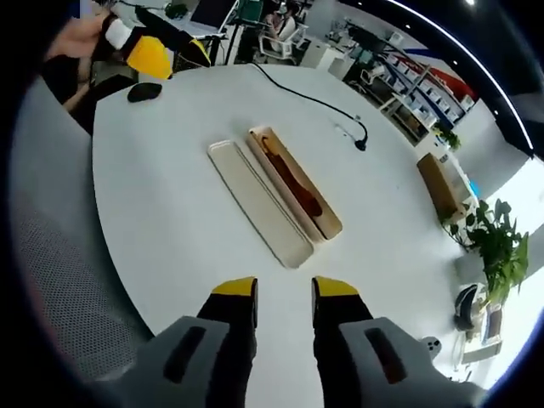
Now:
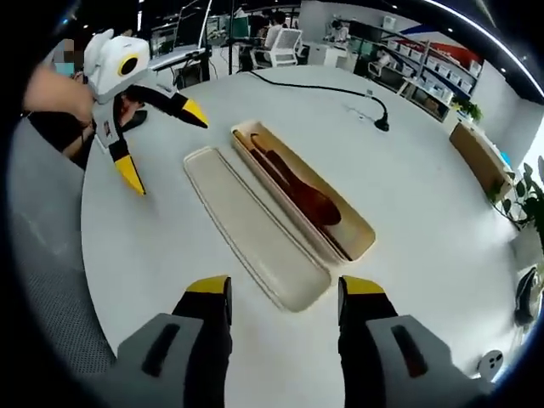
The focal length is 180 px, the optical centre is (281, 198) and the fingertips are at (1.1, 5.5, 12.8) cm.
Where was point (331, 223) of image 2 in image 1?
[315, 214]
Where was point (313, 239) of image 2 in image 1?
[302, 221]
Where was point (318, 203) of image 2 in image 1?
[307, 199]
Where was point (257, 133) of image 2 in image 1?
[267, 137]
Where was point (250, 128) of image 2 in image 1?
[262, 132]
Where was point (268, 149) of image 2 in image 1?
[275, 153]
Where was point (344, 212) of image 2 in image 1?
[324, 209]
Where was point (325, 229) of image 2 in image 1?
[311, 217]
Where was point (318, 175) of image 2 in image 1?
[310, 181]
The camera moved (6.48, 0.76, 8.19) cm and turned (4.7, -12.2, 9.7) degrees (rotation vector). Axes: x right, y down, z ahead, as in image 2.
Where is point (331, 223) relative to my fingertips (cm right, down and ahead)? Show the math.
Same point in image 1: (315, 214)
Lens distortion: small
Without the rotation = (315, 214) rotated by (-4.7, 12.2, -9.7) degrees = (361, 221)
Parallax in x = 361 - 331 = 30 px
Pixels from centre = 361 - 281 = 80 px
Depth = (focal length · move right - pixels from centre · move ahead) / parallax = (180 · 6.48 - 80 · 8.19) / 30 = (1166.4 - 655.2) / 30 = 511.2 / 30 = 17.0 cm
Right of the camera ≈ 4.9 cm
Down from the camera ≈ 2.4 cm
From the fingertips = (right, down, depth) - fingertips = (4.9, 2.4, 17.0) - (1.1, 5.5, 12.8) = (3.8, -3.1, 4.2) cm
Between the fingers? no
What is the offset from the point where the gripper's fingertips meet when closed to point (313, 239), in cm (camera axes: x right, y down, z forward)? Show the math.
Same point in image 1: (302, 221)
Lens distortion: small
Without the rotation = (302, 221) rotated by (-4.7, 12.2, -9.7) degrees = (348, 230)
Parallax in x = 348 - 313 = 35 px
Pixels from centre = 348 - 281 = 67 px
Depth = (focal length · move right - pixels from centre · move ahead) / parallax = (180 · 6.48 - 67 · 8.19) / 35 = (1166.4 - 548.73) / 35 = 617.67 / 35 = 17.6 cm
Right of the camera = (x - centre x) · depth / focal length = (313 - 281) · 17.6 / 180 = 3.1 cm
Down from the camera = (y - centre y) · depth / focal length = (239 - 198) · 17.6 / 180 = 4.0 cm
From the fingertips = (right, down, depth) - fingertips = (3.1, 4.0, 17.6) - (1.1, 5.5, 12.8) = (2.0, -1.5, 4.8) cm
Between the fingers? no
